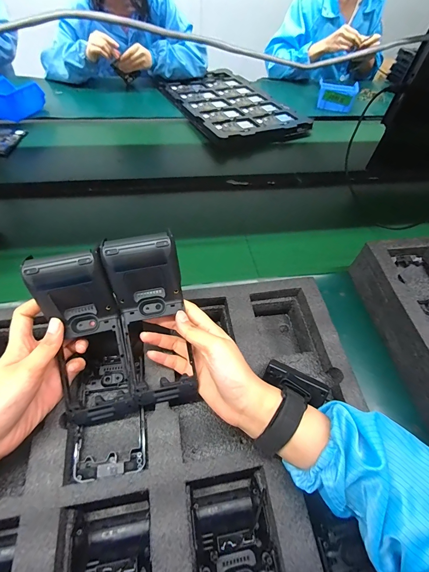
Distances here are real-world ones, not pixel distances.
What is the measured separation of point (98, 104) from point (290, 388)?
1.118m

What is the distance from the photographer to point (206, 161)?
85.7 cm

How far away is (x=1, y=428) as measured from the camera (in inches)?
10.25

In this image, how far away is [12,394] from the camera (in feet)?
0.875

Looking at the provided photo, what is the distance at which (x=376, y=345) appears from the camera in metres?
0.482

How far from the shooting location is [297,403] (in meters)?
0.285

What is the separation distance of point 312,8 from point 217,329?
1.347 m

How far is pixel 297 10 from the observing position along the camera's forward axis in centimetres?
108.4

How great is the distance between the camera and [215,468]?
0.301 meters

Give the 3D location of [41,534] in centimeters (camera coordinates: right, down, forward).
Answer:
(-15.4, 22.0, 26.0)

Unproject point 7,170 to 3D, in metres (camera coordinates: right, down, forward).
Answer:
(-0.560, -0.314, 0.793)

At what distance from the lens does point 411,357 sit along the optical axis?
0.428 meters

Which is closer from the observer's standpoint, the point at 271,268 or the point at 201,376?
the point at 201,376

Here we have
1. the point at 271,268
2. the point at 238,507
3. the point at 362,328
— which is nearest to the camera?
the point at 238,507

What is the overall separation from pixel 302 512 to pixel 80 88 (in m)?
1.268

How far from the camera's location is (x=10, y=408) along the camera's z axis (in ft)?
0.858

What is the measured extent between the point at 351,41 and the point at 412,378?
114.9 centimetres

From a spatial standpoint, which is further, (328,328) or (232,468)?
(328,328)

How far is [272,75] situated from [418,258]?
1.026m

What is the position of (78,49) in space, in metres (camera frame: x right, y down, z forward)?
(-0.420, -0.728, 0.902)

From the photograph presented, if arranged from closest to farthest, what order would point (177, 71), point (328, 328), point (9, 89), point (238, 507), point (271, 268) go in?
1. point (238, 507)
2. point (328, 328)
3. point (271, 268)
4. point (9, 89)
5. point (177, 71)

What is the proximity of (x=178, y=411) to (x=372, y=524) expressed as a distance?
210 mm

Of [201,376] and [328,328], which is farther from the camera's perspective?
[328,328]
